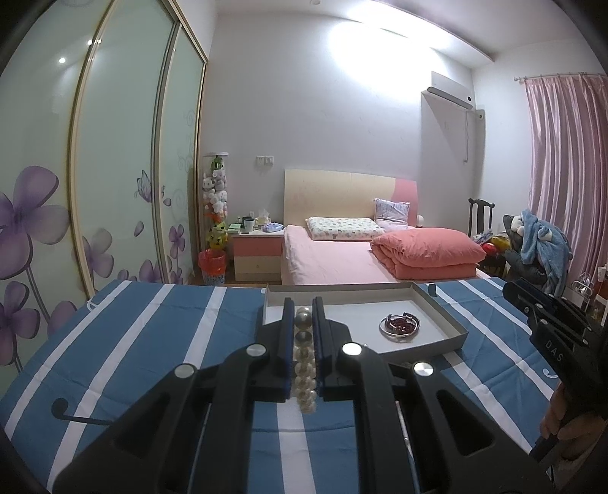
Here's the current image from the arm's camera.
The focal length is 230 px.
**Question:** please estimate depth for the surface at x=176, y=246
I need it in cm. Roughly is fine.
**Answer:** 167 cm

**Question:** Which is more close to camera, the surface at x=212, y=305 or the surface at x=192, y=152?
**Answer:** The surface at x=212, y=305

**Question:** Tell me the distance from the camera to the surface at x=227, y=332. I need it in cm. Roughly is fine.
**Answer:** 35 cm

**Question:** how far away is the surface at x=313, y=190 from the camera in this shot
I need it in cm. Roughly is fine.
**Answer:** 222 cm

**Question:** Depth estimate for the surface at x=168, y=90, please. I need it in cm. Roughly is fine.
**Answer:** 116 cm

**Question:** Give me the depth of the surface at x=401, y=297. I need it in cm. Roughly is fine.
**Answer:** 48 cm

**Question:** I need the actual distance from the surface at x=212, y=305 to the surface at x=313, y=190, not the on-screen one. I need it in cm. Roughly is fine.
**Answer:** 194 cm

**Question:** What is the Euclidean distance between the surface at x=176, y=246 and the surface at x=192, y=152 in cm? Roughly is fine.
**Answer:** 91 cm

